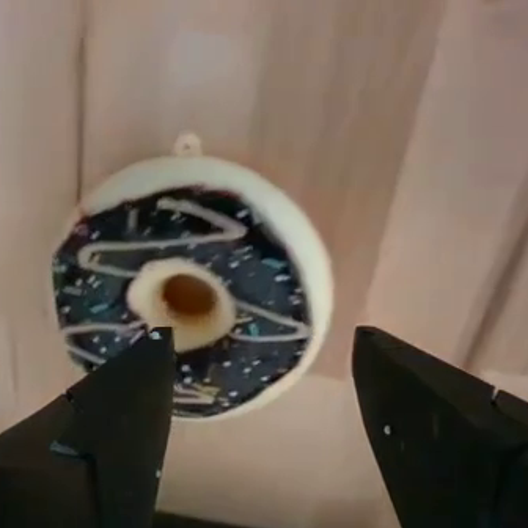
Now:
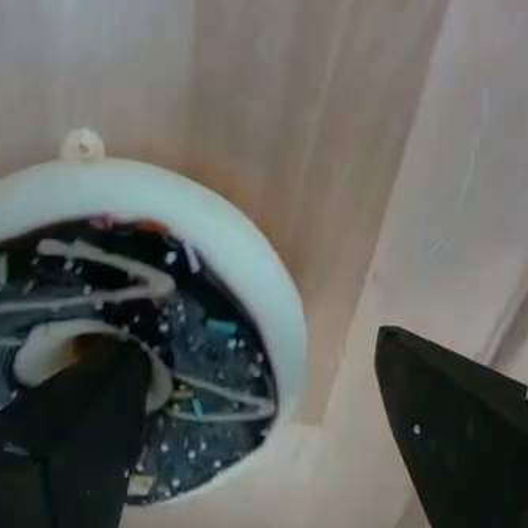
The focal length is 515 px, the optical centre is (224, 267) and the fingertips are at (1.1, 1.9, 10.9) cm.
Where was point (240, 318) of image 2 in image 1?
[288, 262]
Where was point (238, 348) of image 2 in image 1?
[283, 281]
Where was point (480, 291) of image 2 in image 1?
[463, 271]
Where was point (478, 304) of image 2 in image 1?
[462, 279]
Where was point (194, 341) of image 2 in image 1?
[253, 275]
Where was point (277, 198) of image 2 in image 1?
[314, 189]
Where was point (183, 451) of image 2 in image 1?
[240, 367]
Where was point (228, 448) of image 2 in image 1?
[274, 365]
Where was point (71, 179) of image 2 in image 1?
[179, 165]
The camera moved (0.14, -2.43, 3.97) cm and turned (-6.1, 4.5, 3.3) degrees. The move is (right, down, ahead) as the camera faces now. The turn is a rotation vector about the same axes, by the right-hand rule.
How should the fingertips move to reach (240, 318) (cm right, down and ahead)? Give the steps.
In image 1: (288, 262)
Lens distortion: small
With the camera's turn undone = (288, 262) rotated by (6.1, -4.5, -3.3) degrees = (246, 205)
Parallax in y = 205 - 318 = -113 px
Pixels from centre = 205 - 267 = -62 px
Depth = (focal length × move down - pixels from centre × move ahead) / parallax = (515 × (-2.43) - (-62) × 3.97) / (-113) = (-1251.45 - (-246.14)) / (-113) = -1005.31 / (-113) = 8.9 cm
Right of the camera = (x - centre x) × depth / focal length = (240 - 224) × 8.9 / 515 = 0.3 cm
Down from the camera = (y - centre y) × depth / focal length = (318 - 267) × 8.9 / 515 = 0.9 cm
Offset = (right, down, depth) - fingertips = (0.3, 0.9, 8.9) - (1.1, 1.9, 10.9) = (-0.8, -1.0, -2.0) cm
Between the fingers? maybe
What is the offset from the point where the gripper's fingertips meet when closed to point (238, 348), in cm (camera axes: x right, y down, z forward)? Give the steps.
In image 1: (283, 281)
Lens distortion: small
With the camera's turn undone = (283, 281) rotated by (6.1, -4.5, -3.3) degrees = (242, 224)
Parallax in y = 224 - 348 = -124 px
Pixels from centre = 224 - 267 = -43 px
Depth = (focal length × move down - pixels from centre × move ahead) / parallax = (515 × (-2.43) - (-43) × 3.97) / (-124) = (-1251.45 - (-170.71)) / (-124) = -1080.74 / (-124) = 8.7 cm
Right of the camera = (x - centre x) × depth / focal length = (238 - 224) × 8.7 / 515 = 0.2 cm
Down from the camera = (y - centre y) × depth / focal length = (348 - 267) × 8.7 / 515 = 1.4 cm
Offset = (right, down, depth) - fingertips = (0.2, 1.4, 8.7) - (1.1, 1.9, 10.9) = (-0.9, -0.5, -2.2) cm
Between the fingers? maybe
